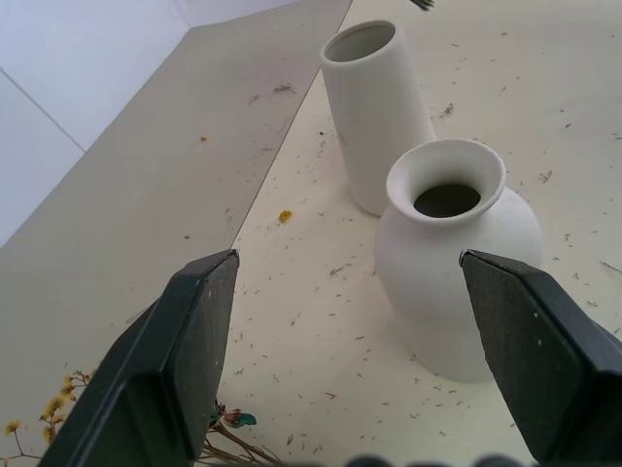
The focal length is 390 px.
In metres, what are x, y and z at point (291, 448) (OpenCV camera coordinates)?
(-0.013, 0.132, 0.240)

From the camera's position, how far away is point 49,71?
0.574 m

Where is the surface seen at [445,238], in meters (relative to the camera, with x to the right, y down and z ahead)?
(0.052, 0.000, 0.149)

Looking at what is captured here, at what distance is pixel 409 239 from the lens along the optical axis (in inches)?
6.26

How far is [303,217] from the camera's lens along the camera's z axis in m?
0.360

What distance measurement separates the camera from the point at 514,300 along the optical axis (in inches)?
3.07

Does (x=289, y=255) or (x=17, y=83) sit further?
(x=17, y=83)

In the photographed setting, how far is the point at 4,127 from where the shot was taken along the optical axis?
20.53 inches

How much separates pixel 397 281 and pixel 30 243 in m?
0.541

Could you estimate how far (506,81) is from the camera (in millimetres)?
374

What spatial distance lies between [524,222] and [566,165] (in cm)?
17.7

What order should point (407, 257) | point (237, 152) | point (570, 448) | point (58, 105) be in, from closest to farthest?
point (570, 448)
point (407, 257)
point (237, 152)
point (58, 105)

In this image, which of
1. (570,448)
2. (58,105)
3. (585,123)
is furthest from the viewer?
(58,105)

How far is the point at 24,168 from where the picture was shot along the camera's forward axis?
543 mm

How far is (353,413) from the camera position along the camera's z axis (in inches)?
9.43

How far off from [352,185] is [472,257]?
223mm

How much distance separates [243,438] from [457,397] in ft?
0.457

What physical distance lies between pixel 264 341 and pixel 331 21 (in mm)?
536

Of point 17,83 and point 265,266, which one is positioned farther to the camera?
point 17,83

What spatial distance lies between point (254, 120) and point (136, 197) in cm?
18.1

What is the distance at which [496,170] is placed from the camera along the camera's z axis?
0.471ft

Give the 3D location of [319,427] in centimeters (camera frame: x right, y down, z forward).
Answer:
(0.5, 12.0, 24.1)

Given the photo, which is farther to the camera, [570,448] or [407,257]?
[407,257]
